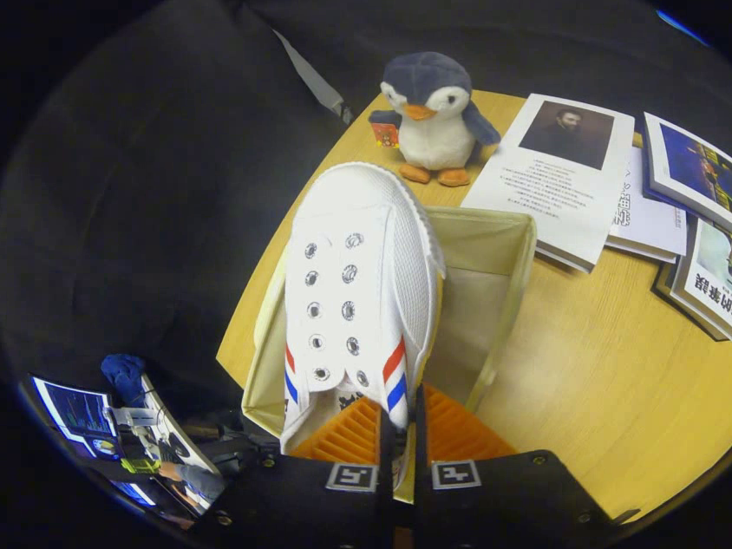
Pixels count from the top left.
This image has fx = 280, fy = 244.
Give the depth of the point at (570, 340) relative to the camera. Reply in plain English.
10.6 inches.

What depth would a depth sensor at the camera report for the pale wooden tabletop at (604, 370)? Reply in plain English.
About 9.3 inches.

From this vantage point, how far off is the point at (265, 424)? Reply in plain English.
Its depth is about 9.7 inches.

